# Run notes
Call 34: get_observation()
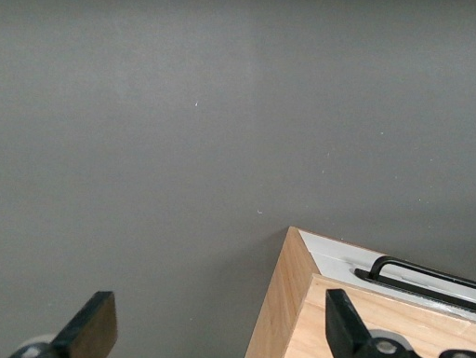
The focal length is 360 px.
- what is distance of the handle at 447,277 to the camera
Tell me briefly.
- 44.7 cm.
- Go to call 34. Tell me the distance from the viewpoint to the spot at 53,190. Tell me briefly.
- Maybe 60.3 cm.
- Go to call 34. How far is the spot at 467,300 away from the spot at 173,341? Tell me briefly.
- I get 47.1 cm.
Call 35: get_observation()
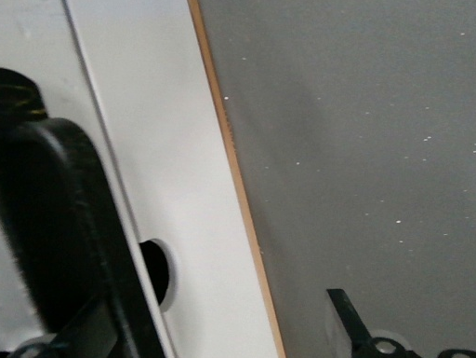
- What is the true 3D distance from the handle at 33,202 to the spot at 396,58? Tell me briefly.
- Roughly 20.0 cm in a straight line.
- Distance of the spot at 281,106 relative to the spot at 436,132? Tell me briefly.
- Best guess: 9.8 cm.
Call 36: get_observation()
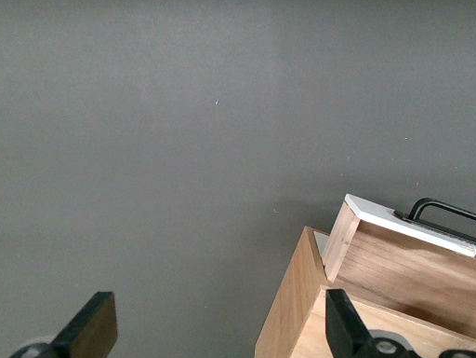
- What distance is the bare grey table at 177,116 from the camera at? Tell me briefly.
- Its depth is about 59.0 cm.
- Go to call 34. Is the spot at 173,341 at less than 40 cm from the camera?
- no
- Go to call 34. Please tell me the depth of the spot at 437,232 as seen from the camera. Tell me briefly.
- The camera is 60.7 cm from the spot at 437,232.
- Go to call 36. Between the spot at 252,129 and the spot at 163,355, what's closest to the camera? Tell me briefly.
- The spot at 252,129, by the look of it.
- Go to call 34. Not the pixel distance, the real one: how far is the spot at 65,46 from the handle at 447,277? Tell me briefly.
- I get 64.3 cm.
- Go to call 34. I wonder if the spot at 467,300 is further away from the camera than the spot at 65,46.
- no
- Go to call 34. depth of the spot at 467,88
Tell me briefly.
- Roughly 57.1 cm from the viewpoint.
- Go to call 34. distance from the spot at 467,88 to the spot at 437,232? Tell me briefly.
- Around 24.3 cm.
